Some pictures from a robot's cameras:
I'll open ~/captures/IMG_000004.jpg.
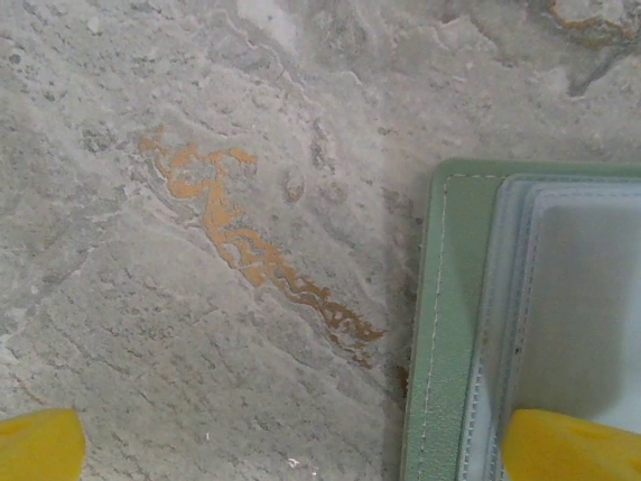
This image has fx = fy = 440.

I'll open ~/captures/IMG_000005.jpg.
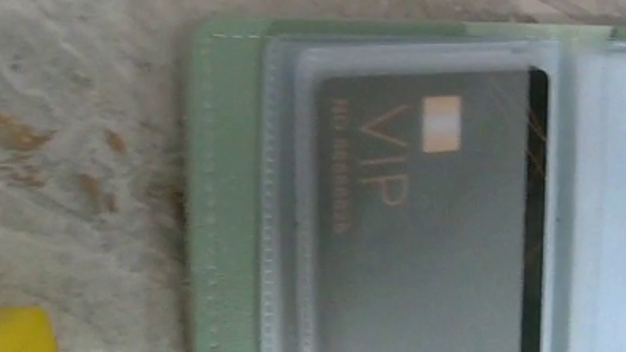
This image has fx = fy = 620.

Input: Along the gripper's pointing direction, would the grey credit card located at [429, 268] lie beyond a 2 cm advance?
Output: Yes.
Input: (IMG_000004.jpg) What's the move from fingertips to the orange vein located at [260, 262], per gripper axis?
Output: Left 1 cm, up 3 cm, forward 2 cm.
